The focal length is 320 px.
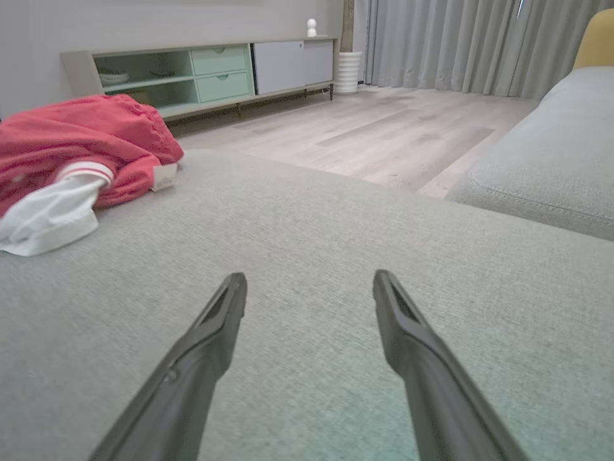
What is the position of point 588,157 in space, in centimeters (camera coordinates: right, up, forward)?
(41.0, 10.7, 45.9)

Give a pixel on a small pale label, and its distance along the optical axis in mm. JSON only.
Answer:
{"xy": [165, 176], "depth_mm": 348}

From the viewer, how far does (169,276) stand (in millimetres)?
212

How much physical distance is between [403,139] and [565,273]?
1.753 m

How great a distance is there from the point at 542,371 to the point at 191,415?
15.2 cm

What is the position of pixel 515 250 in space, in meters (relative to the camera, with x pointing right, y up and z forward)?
(0.151, -0.015, 0.226)

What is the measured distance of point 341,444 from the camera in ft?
0.380

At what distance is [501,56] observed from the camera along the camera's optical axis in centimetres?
288.3

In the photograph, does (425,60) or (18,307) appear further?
(425,60)

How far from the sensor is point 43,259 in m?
0.244

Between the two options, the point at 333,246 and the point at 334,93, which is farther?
the point at 334,93

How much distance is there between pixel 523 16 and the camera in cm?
267.1

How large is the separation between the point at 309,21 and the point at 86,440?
317.6 centimetres

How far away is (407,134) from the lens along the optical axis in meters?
1.895

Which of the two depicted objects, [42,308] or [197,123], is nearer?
[42,308]

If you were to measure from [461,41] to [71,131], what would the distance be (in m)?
3.588

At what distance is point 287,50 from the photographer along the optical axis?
235.6 cm

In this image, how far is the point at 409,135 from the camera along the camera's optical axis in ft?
6.211
